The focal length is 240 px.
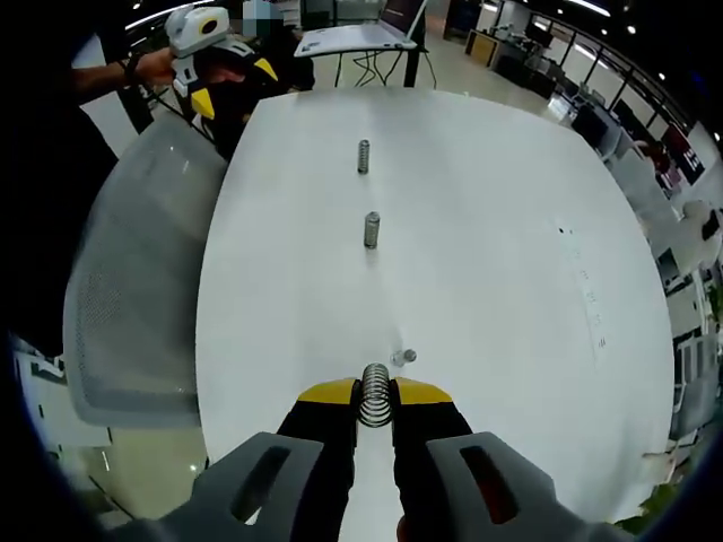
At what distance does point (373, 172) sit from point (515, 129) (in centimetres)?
46.1

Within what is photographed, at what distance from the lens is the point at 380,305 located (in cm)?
26.2

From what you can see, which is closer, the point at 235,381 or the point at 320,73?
the point at 235,381

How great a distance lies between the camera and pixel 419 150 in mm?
370

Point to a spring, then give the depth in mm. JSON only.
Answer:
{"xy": [375, 408], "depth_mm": 98}

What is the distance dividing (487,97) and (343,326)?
3374 mm

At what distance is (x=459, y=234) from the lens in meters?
0.305

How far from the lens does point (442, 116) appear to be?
1.420 ft

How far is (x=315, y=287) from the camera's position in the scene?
0.265 metres

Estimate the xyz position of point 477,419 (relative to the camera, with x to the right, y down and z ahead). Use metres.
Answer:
(0.120, 0.161, 0.215)

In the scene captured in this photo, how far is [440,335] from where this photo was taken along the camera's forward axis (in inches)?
9.91

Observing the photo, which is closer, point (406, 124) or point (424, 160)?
point (424, 160)

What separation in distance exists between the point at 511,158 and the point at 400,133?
9.43 inches

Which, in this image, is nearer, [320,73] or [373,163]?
[373,163]

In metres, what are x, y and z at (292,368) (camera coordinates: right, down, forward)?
(-0.083, 0.097, 0.229)

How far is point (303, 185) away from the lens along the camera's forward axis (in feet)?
1.063

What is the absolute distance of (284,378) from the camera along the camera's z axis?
224 millimetres

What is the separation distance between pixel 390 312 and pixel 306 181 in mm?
226
